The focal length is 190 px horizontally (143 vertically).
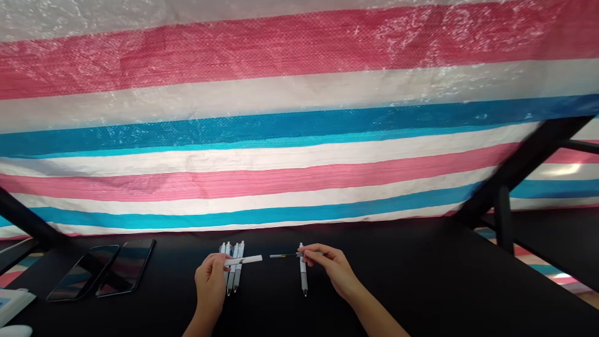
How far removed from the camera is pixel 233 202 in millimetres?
375

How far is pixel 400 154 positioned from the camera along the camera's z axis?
397mm

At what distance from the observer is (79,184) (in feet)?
0.952

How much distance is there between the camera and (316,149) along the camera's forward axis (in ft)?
1.143

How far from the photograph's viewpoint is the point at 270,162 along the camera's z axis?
1.120 feet

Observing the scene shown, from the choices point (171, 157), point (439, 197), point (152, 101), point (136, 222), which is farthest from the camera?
point (439, 197)

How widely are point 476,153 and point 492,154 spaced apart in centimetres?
5.7

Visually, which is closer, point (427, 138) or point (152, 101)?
point (152, 101)

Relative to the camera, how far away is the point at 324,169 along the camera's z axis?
37.6 cm

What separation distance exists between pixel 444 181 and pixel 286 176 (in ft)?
1.249

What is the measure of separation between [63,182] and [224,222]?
334mm

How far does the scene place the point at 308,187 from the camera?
0.395 meters

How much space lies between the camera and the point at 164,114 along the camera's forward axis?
0.842 feet

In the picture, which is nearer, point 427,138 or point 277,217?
point 427,138

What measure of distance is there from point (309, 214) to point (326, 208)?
0.045 metres

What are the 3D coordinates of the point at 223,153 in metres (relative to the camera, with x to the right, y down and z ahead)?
(-0.132, -0.037, 0.323)

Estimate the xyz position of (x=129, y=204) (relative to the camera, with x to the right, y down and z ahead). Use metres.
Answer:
(-0.347, 0.095, 0.331)

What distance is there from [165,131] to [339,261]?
40.3cm

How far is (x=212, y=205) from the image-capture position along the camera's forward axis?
14.50 inches

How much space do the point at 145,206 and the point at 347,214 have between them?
1.497 ft

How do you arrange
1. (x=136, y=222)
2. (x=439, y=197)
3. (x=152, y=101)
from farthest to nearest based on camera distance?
(x=439, y=197), (x=136, y=222), (x=152, y=101)

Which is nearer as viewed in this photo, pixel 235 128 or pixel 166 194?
pixel 235 128

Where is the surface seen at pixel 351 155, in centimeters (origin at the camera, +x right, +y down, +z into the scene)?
(8.8, -2.9, 37.0)
